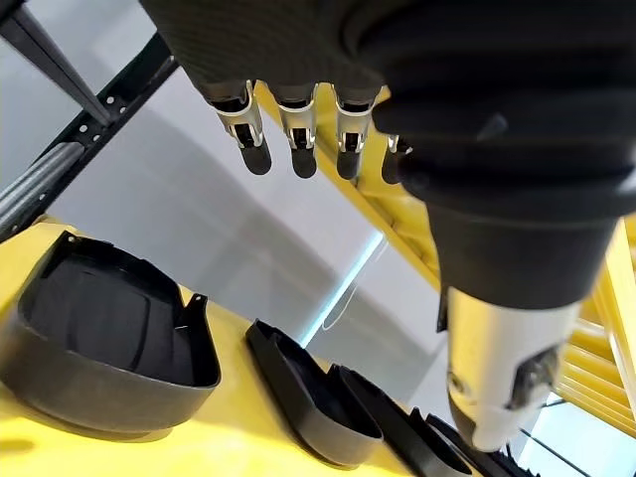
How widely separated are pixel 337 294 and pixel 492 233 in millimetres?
1174

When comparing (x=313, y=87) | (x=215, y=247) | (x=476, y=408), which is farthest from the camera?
(x=215, y=247)

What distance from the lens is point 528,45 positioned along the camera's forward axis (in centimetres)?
4.4

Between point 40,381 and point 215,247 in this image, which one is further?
point 215,247

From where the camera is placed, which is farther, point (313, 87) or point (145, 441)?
point (145, 441)

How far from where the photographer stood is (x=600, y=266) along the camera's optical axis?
0.062 meters

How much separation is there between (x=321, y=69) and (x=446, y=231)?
0.155 ft

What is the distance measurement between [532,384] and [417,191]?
5.6cm

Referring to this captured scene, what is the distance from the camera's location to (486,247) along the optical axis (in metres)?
0.063

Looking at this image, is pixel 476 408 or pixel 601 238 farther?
pixel 476 408

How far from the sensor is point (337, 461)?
36.6 cm

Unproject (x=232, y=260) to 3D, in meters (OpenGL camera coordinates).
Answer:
(-0.300, -0.015, -1.002)

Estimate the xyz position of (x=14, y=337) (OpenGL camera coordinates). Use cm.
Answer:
(-18.1, -4.7, -18.0)

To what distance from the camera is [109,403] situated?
7.38 inches

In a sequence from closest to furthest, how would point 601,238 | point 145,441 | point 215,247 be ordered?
point 601,238 → point 145,441 → point 215,247

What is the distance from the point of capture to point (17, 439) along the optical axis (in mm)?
162

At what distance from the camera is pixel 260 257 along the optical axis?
104.3 cm

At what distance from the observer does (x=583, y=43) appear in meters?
0.042

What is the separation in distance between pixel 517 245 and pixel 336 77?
0.056 meters

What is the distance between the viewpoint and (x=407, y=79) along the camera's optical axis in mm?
57

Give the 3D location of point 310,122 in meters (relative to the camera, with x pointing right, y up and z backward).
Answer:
(-0.008, 0.075, -0.174)

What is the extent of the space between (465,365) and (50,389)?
0.718ft

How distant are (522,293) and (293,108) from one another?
5.45 inches
